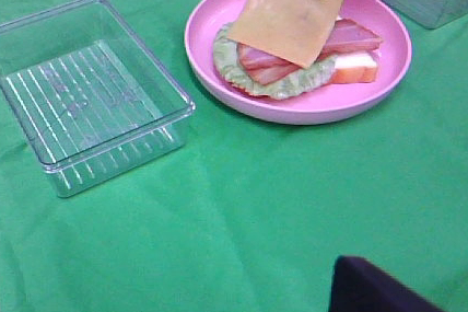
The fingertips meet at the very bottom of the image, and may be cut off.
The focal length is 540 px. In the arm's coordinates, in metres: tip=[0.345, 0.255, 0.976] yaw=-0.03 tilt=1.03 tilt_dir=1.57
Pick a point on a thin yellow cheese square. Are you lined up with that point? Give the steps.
Thin yellow cheese square: pixel (285, 20)
Where the gripper would land, going straight down: below the image
Offset right in the image ≈ 0.107 m
Offset up in the image ≈ 0.344 m
Image right, in the arm's axes = (cos(yaw), sin(yaw)) = (cos(-0.03), sin(-0.03)) = (1.000, -0.030)
Image up, in the arm's axes = (-sin(yaw), cos(yaw)) = (0.030, 1.000)
Move = offset right · image right + offset up · image up = 0.107 · (1.000, -0.030) + 0.344 · (0.030, 1.000) = (0.117, 0.341) m
Goal = tip + move = (0.345, 0.255) + (0.117, 0.341) = (0.462, 0.596) m
Length of the move = √(0.117² + 0.341²) = 0.361 m
Lined up (within 0.02 m)? 0.361 ≥ 0.02, so no
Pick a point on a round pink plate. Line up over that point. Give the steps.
Round pink plate: pixel (329, 103)
Where the gripper would land, going straight down: below the image
Offset right in the image ≈ 0.147 m
Offset up in the image ≈ 0.292 m
Image right, in the arm's axes = (cos(yaw), sin(yaw)) = (cos(-0.03), sin(-0.03)) = (1.000, -0.030)
Image up, in the arm's axes = (-sin(yaw), cos(yaw)) = (0.030, 1.000)
Move = offset right · image right + offset up · image up = 0.147 · (1.000, -0.030) + 0.292 · (0.030, 1.000) = (0.156, 0.288) m
Goal = tip + move = (0.345, 0.255) + (0.156, 0.288) = (0.501, 0.543) m
Length of the move = √(0.156² + 0.288²) = 0.328 m
Lined up already (within 0.02 m)? 0.328 ≥ 0.02, so no
